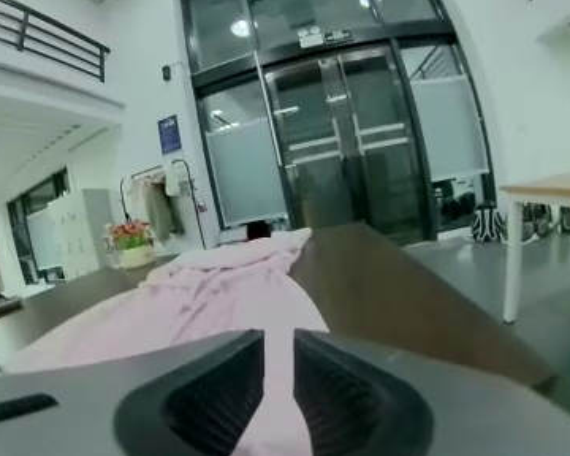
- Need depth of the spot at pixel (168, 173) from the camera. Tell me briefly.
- 2.41 m or so.
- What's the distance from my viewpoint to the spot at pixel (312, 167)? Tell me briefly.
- Around 2.73 m.
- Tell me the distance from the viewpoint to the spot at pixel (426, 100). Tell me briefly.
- 2.41 m, roughly.
